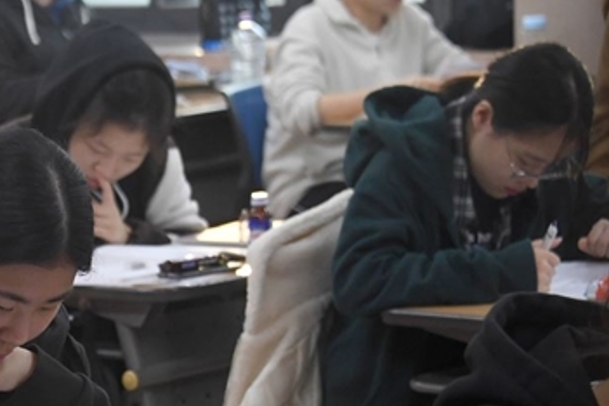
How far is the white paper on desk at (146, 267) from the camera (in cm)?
354.3
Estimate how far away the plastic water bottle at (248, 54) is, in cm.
628.1
